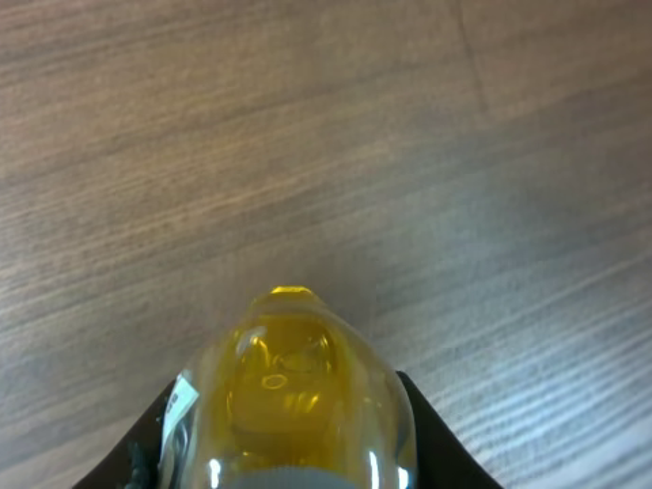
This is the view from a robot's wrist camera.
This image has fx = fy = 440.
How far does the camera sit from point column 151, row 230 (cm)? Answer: 23.1cm
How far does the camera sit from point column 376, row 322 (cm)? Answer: 26.6cm
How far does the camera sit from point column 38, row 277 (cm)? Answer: 21.3cm
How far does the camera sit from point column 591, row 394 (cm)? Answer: 30.9cm
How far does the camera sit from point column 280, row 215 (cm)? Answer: 25.2cm
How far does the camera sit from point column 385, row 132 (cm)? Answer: 27.4cm
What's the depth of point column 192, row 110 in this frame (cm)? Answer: 24.1cm
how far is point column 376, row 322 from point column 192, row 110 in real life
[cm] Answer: 16.2cm
